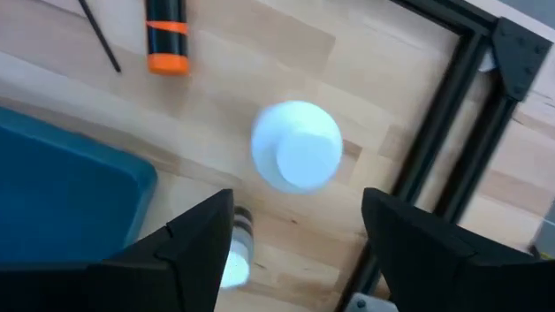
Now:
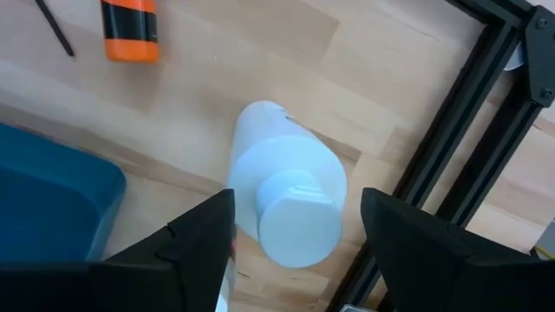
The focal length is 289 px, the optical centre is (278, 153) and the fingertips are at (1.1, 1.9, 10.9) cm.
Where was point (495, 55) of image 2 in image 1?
[469, 59]
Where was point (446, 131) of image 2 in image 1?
[434, 125]
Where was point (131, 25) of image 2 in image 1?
[168, 43]
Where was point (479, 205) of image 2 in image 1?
[472, 194]
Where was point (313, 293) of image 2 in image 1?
[325, 285]
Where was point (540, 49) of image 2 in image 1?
[508, 53]
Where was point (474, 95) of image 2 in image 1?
[455, 94]
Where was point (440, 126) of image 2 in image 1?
[430, 123]
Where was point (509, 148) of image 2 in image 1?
[493, 141]
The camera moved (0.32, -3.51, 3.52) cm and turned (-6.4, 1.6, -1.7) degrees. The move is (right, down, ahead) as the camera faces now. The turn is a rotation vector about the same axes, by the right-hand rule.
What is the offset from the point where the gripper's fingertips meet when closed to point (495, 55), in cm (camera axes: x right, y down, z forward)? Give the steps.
Same point in image 1: (469, 59)
Lens distortion: small
With the camera's turn undone = (469, 59) rotated by (6.4, -1.6, 1.7) degrees = (469, 30)
Disparity in x = 469 - 495 = -26 px
Pixels from centre = 469 - 278 = 191 px
Depth = (focal length * move right - pixels from centre * move ahead) / disparity = (289 * 0.32 - 191 * 3.52) / (-26) = (92.48 - 672.32) / (-26) = -579.84 / (-26) = 22.3 cm
Right of the camera: about 17.0 cm
Down from the camera: about -7.7 cm
From the fingertips = (right, down, depth) - fingertips = (17.0, -7.7, 22.3) - (1.1, 1.9, 10.9) = (15.9, -9.6, 11.4) cm
Is that point where the fingertips would close? no
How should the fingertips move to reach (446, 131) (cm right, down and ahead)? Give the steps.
Same point in image 1: (434, 125)
Lens distortion: small
With the camera's turn undone = (434, 125) rotated by (6.4, -1.6, 1.7) degrees = (427, 97)
Disparity in y = 97 - 131 = -34 px
Pixels from centre = 97 - 153 = -56 px
Depth = (focal length * move down - pixels from centre * move ahead) / disparity = (289 * (-3.51) - (-56) * 3.52) / (-34) = (-1014.39 - (-197.12)) / (-34) = -817.27 / (-34) = 24.0 cm
Right of the camera: about 14.2 cm
Down from the camera: about -1.8 cm
From the fingertips = (right, down, depth) - fingertips = (14.2, -1.8, 24.0) - (1.1, 1.9, 10.9) = (13.1, -3.7, 13.1) cm
Is that point where the fingertips would close? no
